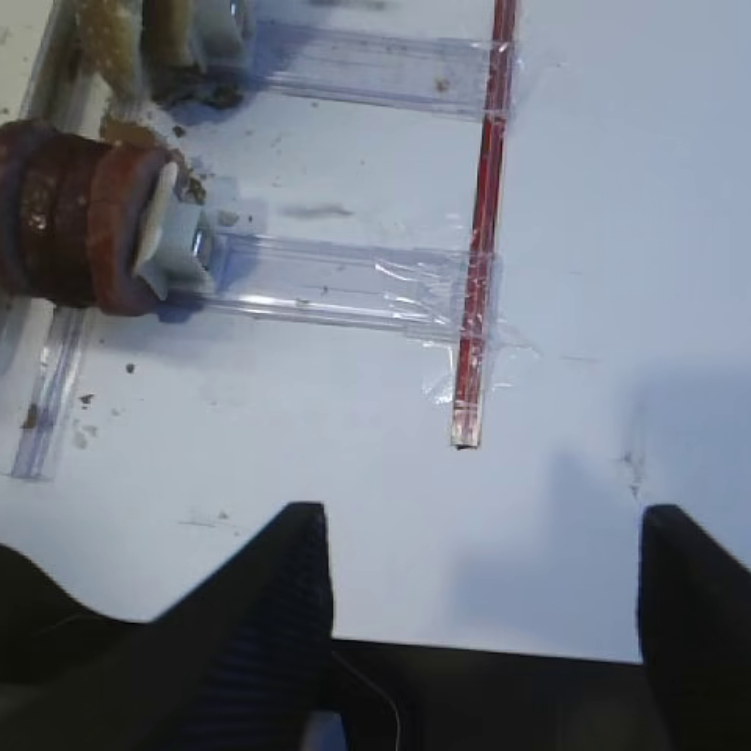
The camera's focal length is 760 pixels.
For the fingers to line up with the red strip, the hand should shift 0.5cm to the left.
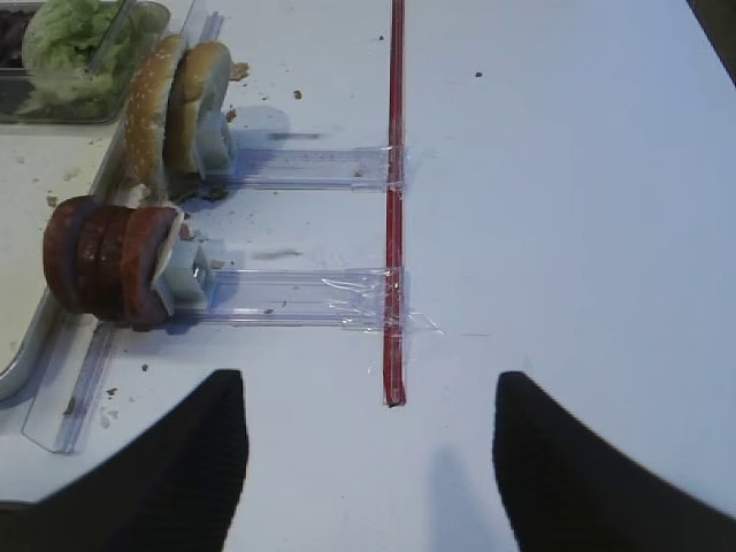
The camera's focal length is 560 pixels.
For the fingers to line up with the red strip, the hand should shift 1.4cm to the right.
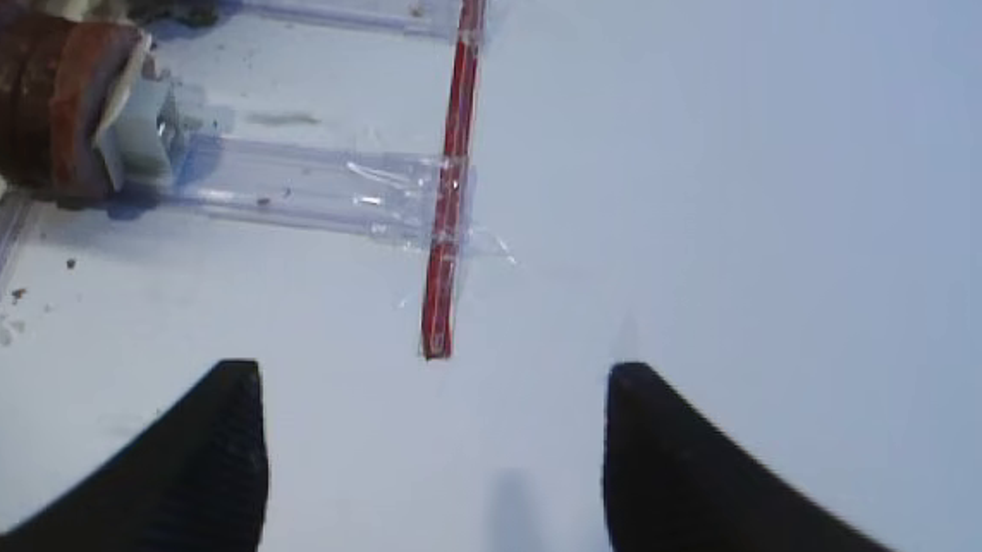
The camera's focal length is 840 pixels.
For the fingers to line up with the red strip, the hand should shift 1.9cm to the right.
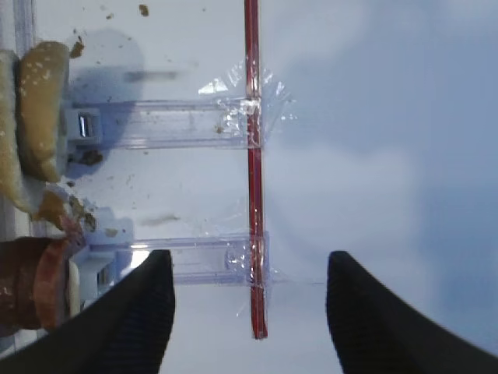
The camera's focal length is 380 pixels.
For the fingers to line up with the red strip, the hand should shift 0.2cm to the right.
